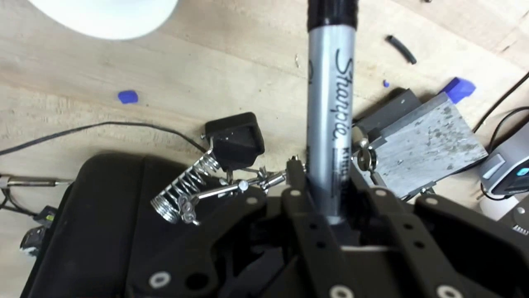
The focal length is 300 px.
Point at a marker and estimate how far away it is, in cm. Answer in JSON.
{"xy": [333, 13], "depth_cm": 12.4}
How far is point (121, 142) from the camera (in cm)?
33.0
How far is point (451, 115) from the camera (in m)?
0.327
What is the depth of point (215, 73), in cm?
27.8
